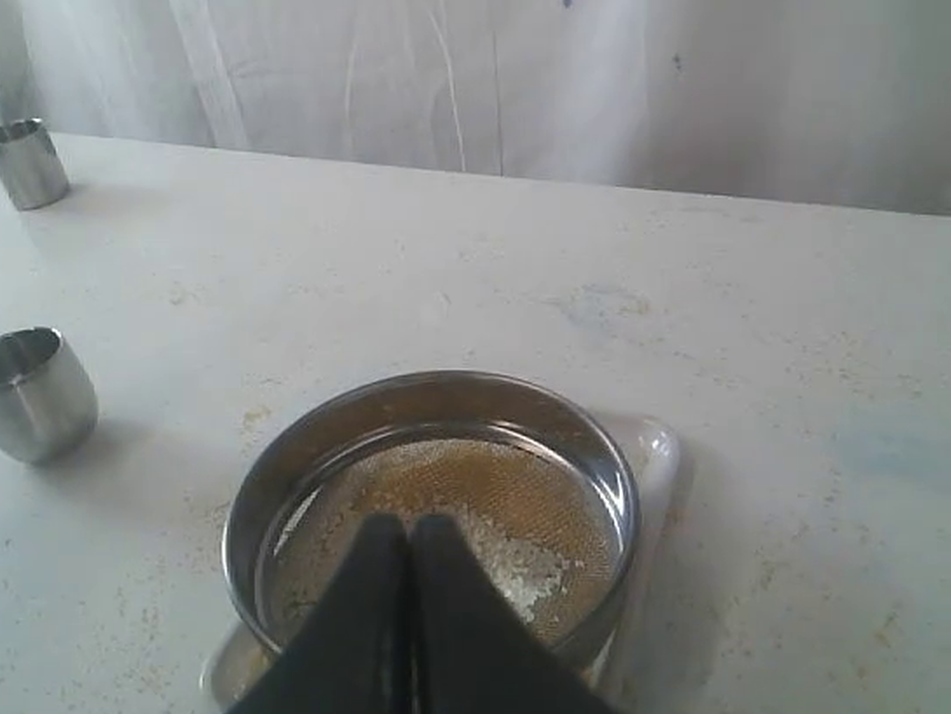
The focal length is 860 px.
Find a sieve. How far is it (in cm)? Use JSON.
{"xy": [487, 449], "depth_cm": 52.7}
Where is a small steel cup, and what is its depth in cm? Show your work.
Pixel: (30, 386)
Opposite edges: (4, 336), (62, 453)
Span in pixels = √((62 − 4)² + (453 − 336)²) = 131 px
True span ≈ 8.6 cm
Distance = focal length × true span ÷ span in pixels = 860 × 8.6 ÷ 131 = 56.5 cm
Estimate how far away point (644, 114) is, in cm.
79.5
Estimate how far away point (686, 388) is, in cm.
55.1
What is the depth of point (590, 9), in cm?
76.7
